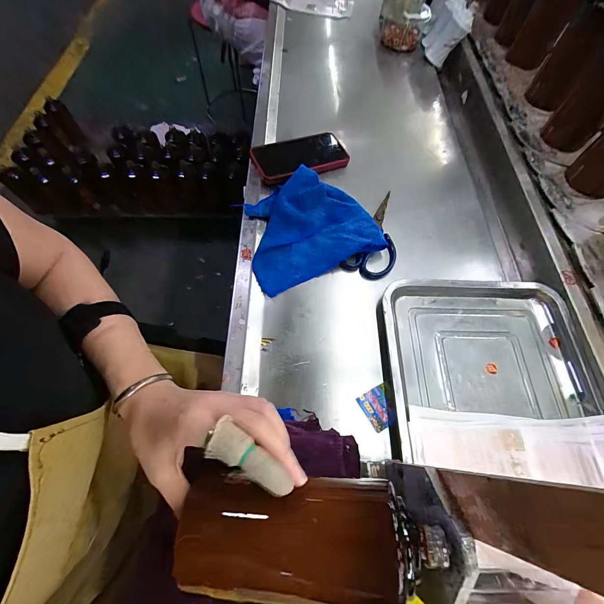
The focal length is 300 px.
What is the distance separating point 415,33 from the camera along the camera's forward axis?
2.568ft

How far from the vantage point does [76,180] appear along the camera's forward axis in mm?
1112

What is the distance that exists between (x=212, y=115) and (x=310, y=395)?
165.5 cm

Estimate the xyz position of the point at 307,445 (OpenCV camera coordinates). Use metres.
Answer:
(0.005, 0.152, 0.314)

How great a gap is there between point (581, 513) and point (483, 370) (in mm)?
280

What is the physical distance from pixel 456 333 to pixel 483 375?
62 millimetres

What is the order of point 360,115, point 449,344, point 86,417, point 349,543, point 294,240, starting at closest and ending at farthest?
point 349,543 < point 86,417 < point 449,344 < point 294,240 < point 360,115

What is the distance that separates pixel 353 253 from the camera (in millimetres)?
440

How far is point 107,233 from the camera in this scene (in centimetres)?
114.5

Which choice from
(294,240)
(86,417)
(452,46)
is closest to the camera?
(86,417)

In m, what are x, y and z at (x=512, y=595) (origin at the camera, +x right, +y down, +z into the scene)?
(0.198, 0.276, 0.279)

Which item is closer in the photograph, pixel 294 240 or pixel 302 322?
pixel 302 322

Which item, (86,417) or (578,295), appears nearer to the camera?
(86,417)

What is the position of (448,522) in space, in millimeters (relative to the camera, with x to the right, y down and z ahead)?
(105, 159, 214)

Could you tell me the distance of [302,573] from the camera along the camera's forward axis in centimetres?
20.5

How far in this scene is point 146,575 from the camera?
35.3cm

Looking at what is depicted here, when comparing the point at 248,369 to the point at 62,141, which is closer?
the point at 248,369

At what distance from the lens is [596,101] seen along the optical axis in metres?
0.529

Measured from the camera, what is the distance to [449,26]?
28.25 inches

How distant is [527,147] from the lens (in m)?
0.579

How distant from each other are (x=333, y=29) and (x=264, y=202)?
2.505 ft

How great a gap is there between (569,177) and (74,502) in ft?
2.708

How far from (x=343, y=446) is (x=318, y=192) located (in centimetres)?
35.9
